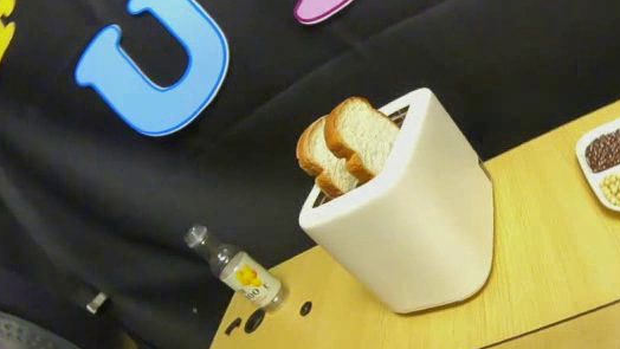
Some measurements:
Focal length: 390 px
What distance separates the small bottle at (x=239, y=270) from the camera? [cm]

The depth is 60.0 centimeters.

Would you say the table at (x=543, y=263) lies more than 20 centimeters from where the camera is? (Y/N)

Y

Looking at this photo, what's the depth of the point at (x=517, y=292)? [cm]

I'd estimate 29.7 centimeters.

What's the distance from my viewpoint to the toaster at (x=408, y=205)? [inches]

Close to 12.2 inches.

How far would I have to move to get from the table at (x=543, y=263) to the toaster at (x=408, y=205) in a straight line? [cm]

Estimated: 15.2 centimeters.

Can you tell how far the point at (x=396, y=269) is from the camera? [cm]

34.7 centimeters, roughly.

